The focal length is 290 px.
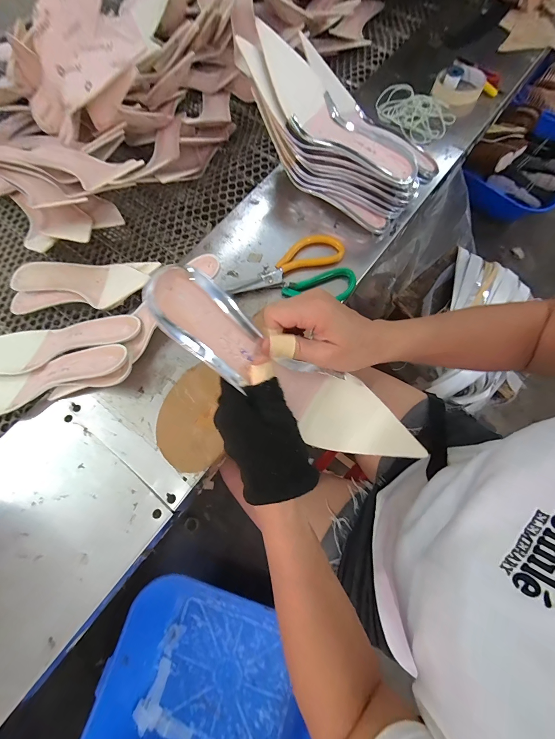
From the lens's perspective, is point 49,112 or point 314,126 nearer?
point 314,126

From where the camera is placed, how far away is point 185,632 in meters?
0.89

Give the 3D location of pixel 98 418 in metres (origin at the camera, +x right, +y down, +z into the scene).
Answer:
(-0.232, 0.064, 0.378)

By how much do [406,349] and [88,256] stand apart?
1.670 ft

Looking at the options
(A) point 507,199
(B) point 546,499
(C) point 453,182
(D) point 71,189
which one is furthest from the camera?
(A) point 507,199

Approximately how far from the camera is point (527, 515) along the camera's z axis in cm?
18.8

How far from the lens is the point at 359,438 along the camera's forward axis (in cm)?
27.2

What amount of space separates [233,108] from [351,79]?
0.24 metres

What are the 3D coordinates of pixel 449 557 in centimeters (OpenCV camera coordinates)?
(11.9, 13.0, 20.2)

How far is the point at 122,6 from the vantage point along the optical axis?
0.66m

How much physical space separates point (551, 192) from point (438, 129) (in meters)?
1.08

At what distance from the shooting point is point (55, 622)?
1.045 ft

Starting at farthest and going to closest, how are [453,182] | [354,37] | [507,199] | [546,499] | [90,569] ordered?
[507,199] → [453,182] → [354,37] → [90,569] → [546,499]

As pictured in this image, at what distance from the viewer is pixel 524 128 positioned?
1178 mm

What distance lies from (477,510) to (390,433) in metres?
0.09

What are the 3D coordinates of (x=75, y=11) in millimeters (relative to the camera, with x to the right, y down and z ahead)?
(-255, -454, 369)

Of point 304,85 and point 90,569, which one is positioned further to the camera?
point 304,85

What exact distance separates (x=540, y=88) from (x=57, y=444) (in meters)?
2.15

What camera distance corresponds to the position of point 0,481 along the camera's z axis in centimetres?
35.5

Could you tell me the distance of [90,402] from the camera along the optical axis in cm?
38.5

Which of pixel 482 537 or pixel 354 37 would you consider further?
pixel 354 37

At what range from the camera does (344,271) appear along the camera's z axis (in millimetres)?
417

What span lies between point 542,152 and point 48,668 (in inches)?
78.10
